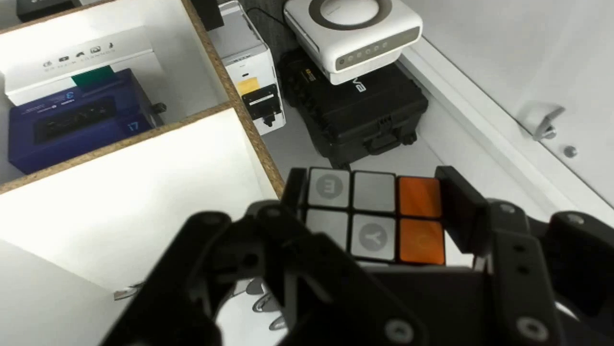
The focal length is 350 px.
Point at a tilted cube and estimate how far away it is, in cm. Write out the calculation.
Pixel: (374, 216)
Edges: (305, 212), (440, 222)
Span in pixels = √((440 - 305)² + (222 - 212)²) = 135 px
Actual span ≈ 5.8 cm
Distance from the camera = focal length · actual span / span in pixels = 350 · 5.8 / 135 = 15.0 cm
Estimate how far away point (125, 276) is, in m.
0.538
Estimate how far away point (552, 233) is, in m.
0.116
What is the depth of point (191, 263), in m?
0.094
